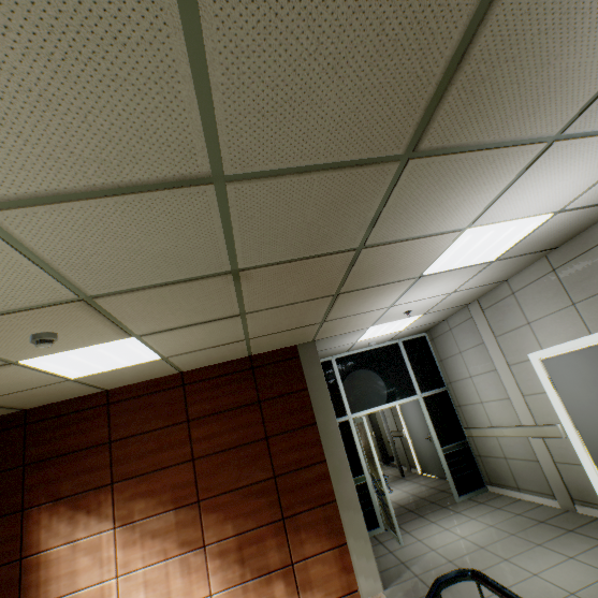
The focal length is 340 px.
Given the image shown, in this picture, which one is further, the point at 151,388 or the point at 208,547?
the point at 151,388

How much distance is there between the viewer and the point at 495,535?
4.92 metres

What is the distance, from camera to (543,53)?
1.37m

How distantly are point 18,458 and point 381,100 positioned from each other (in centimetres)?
582

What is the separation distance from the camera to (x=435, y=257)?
337 cm

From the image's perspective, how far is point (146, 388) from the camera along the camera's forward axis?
5.07 metres

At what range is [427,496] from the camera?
24.9 feet

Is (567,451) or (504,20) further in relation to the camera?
(567,451)

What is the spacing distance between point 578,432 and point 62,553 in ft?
21.8

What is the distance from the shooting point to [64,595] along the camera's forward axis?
4.21 meters

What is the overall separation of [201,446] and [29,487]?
6.77 feet

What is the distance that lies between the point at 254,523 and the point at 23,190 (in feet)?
15.2

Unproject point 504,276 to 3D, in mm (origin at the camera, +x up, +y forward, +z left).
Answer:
(334, 4832, -2976)

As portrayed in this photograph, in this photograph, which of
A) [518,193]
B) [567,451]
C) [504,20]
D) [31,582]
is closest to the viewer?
[504,20]

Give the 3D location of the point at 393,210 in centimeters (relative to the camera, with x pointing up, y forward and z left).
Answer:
(61, 231, -65)

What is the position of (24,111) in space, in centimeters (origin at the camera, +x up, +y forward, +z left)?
(61, 113, 89)

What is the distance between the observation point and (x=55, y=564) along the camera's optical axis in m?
4.30

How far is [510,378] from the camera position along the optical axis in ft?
18.0

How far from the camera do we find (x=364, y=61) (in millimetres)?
1231

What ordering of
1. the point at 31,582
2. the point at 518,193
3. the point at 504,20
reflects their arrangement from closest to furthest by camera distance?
the point at 504,20, the point at 518,193, the point at 31,582

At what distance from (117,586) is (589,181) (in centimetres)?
641

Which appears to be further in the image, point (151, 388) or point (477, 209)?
point (151, 388)

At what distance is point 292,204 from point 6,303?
1.87 m
